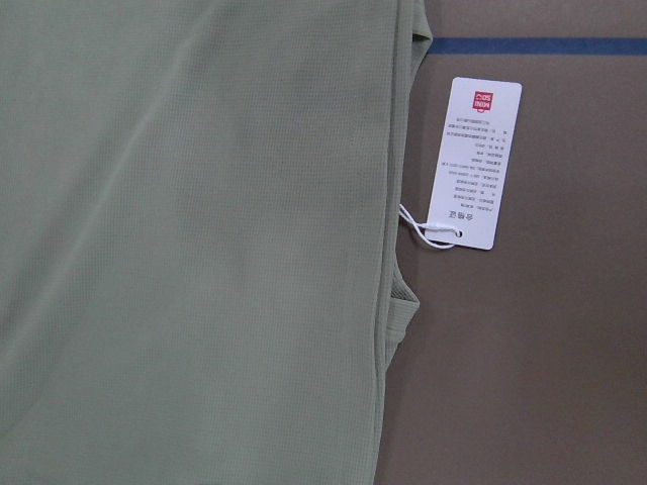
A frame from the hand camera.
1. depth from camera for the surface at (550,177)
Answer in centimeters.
~27.3 cm
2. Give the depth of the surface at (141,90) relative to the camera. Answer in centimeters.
~31.6 cm
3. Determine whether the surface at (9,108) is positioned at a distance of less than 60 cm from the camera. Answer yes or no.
Yes
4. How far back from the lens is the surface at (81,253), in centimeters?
~32.1 cm
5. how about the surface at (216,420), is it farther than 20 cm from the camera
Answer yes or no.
Yes
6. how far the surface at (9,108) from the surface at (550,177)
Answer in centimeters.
~36.7 cm
